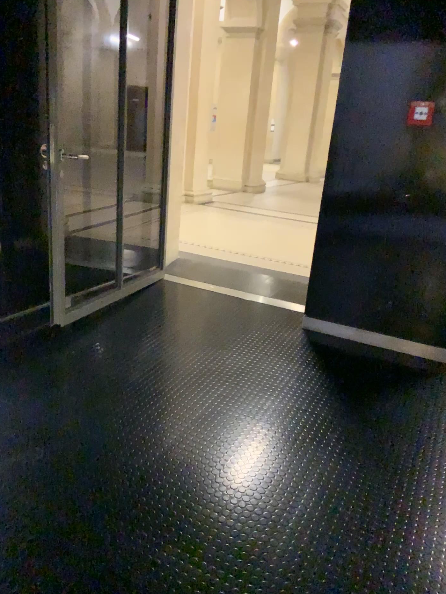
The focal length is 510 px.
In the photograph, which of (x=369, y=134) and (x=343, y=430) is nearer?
(x=343, y=430)

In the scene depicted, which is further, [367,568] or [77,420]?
[77,420]

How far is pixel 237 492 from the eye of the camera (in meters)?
2.05

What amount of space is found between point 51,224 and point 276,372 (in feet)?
5.19

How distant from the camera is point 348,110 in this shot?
3.09 metres

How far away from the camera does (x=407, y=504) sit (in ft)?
6.73

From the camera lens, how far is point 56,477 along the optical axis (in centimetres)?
207

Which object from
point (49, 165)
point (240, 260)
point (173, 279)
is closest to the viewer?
point (49, 165)

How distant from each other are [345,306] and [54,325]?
1.92 metres

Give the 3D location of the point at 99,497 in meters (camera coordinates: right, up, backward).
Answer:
(-0.48, -0.78, -1.99)

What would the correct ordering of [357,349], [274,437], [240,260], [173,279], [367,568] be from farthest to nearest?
[240,260], [173,279], [357,349], [274,437], [367,568]

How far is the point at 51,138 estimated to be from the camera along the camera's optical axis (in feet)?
9.37

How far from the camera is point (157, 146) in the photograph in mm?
3956

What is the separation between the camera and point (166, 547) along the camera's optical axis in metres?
1.78

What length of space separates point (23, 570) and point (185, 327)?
1.97m

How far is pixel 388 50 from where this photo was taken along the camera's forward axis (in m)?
2.92

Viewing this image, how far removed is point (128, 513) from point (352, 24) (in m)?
2.87

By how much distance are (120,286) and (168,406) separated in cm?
140

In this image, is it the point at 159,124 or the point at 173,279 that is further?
the point at 173,279

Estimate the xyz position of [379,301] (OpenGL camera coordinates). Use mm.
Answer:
(1016, -28, -3317)

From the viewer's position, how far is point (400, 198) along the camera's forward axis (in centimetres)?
309

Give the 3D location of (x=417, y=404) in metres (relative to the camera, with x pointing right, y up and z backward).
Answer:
(1.04, -0.57, -2.73)

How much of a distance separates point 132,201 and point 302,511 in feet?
8.11
